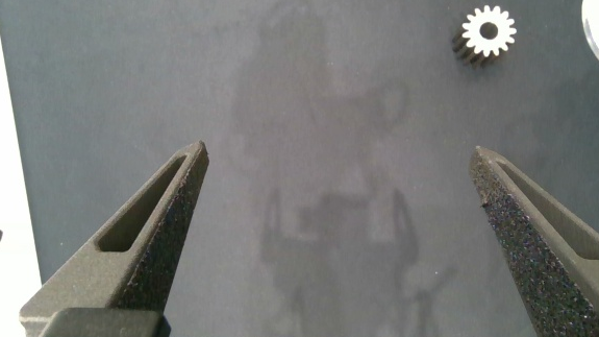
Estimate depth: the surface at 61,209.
31.9 centimeters
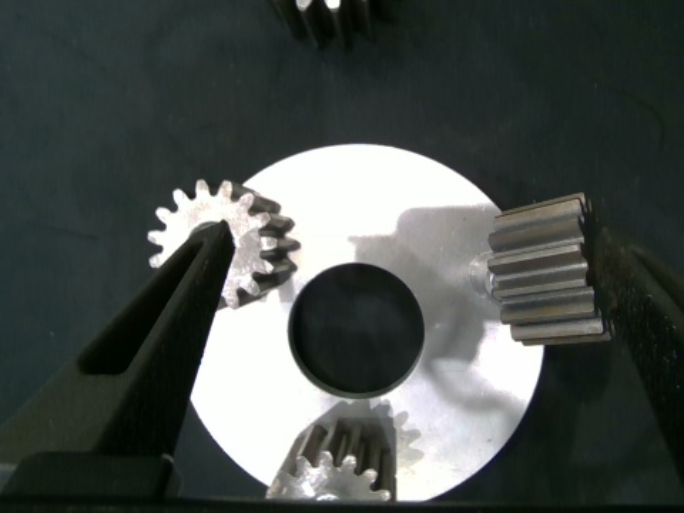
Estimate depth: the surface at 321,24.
16.5 centimeters
